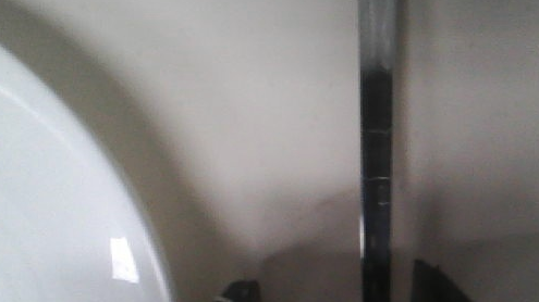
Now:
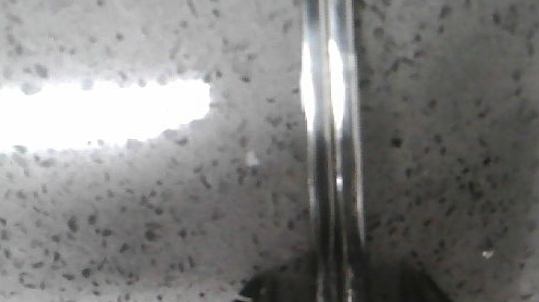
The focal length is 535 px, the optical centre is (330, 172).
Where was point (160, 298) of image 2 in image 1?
out of view
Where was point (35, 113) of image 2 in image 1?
out of view
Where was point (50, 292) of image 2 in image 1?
out of view
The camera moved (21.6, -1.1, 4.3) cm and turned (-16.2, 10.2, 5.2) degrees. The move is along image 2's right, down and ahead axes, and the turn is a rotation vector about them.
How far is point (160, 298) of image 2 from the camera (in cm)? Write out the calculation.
In image 1: out of view, so can't triangulate
Estimated depth: about 11.9 cm
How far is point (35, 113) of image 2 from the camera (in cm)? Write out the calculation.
In image 1: out of view, so can't triangulate
Estimated depth: about 10.3 cm
